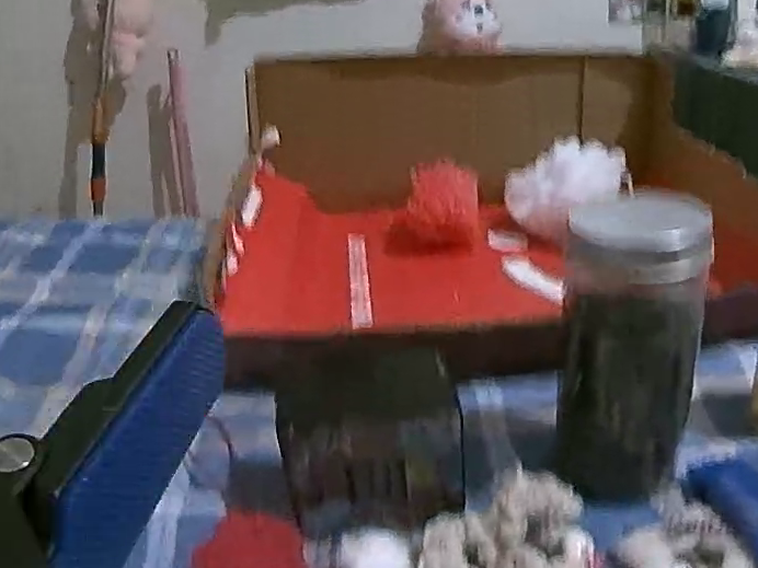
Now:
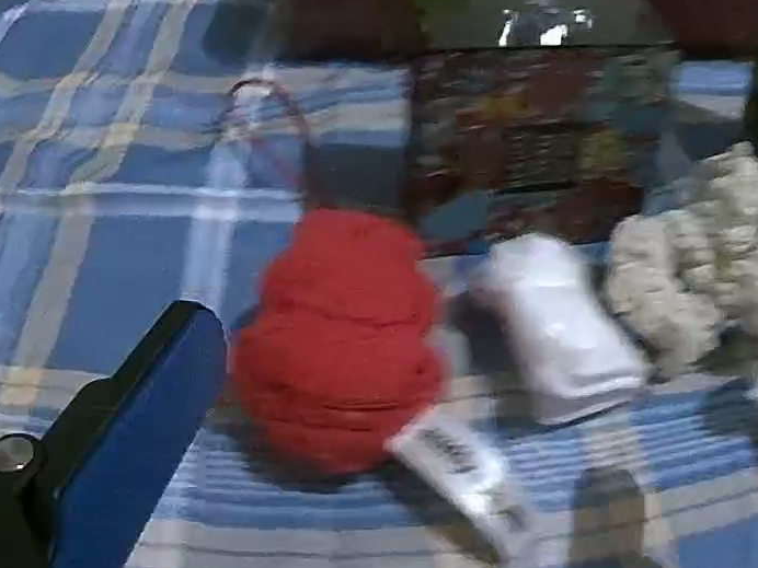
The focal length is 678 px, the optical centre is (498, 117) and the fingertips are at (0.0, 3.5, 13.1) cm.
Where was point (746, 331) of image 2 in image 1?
out of view
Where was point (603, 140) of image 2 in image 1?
[419, 468]
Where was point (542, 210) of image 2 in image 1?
[385, 510]
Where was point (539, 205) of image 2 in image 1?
[382, 507]
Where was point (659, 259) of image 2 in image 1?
[455, 549]
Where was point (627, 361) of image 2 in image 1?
out of view
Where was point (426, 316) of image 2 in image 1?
out of view
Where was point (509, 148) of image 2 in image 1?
[352, 476]
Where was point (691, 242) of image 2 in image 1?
[478, 537]
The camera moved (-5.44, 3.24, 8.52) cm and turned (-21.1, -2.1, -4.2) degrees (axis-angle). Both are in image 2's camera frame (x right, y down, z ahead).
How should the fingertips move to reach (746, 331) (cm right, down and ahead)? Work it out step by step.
Match in image 1: out of view, so can't triangulate
Estimated depth ≈ 15.7 cm
Right of the camera ≈ 6.3 cm
Down from the camera ≈ 5.4 cm
From the fingertips = (right, down, depth) - fingertips = (6.3, 5.4, 15.7) - (0.0, 3.5, 13.1) = (6.3, 1.9, 2.6) cm
Would closing now pinch that exact spot? no
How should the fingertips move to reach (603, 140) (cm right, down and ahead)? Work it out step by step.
Match in image 1: (419, 468)
Lens distortion: too large to triangulate
Estimated depth ≈ 17.6 cm
Right of the camera = (x - centre x) * depth / focal length = (603 - 498) * 17.6 / 678 = 2.7 cm
Down from the camera = (y - centre y) * depth / focal length = (140 - 117) * 17.6 / 678 = 0.6 cm
From the fingertips = (right, down, depth) - fingertips = (2.7, 0.6, 17.6) - (0.0, 3.5, 13.1) = (2.7, -2.9, 4.5) cm
Would closing now pinch that exact spot? no
